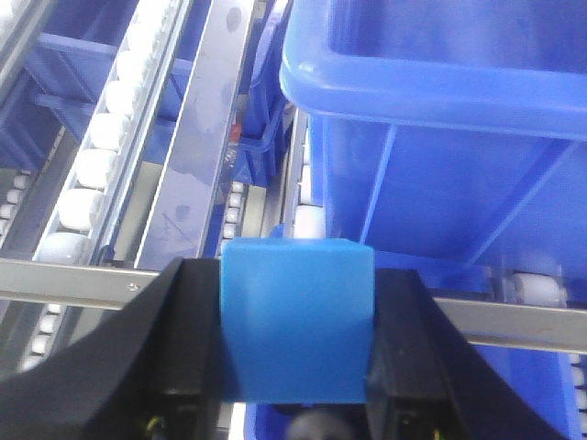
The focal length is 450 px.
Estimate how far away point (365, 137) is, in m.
0.193
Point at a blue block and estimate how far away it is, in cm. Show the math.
Location: (296, 297)
Edges: (297, 240), (297, 401)
Size in the image = 401 - 240 = 161 px
Real size ≈ 3.5 cm
Distance from the camera = focal length * real size / size in the image = 450 * 3.5 / 161 = 9.8 cm
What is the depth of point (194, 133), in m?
0.336
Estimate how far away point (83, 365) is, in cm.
7.2
